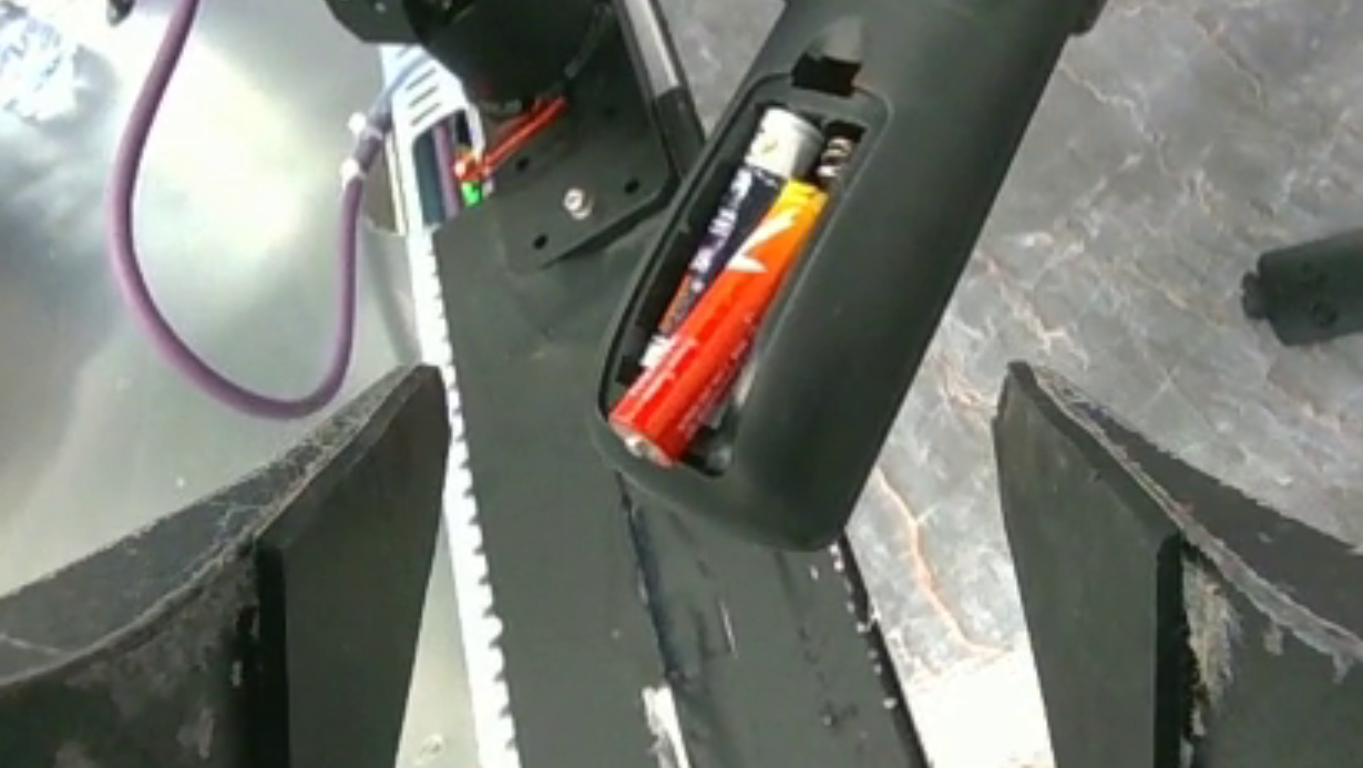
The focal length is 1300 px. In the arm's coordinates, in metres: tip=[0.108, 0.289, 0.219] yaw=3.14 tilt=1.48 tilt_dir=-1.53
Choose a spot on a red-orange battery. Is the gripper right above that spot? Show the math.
Red-orange battery: pixel (679, 390)
Spot straight below the gripper: (812, 471)
Gap right in the image ~ -0.015 m
Gap up in the image ~ 0.012 m
Image right, in the arm's axes = (cos(yaw), sin(yaw)) = (cos(3.14), sin(3.14)) = (-1.000, 0.002)
Image up, in the arm's axes = (-sin(yaw), cos(yaw)) = (-0.002, -1.000)
Move = gap right * image right + gap up * image up = -0.015 * (-1.000, 0.002) + 0.012 * (-0.002, -1.000) = (0.015, -0.012) m
Goal = tip + move = (0.108, 0.289) + (0.015, -0.012) = (0.123, 0.277) m
Distance to move = sqrt(0.015**2 + (-0.012)**2) = 0.019 m
Lined up (within 0.02 m)? 0.019 < 0.02, so yes
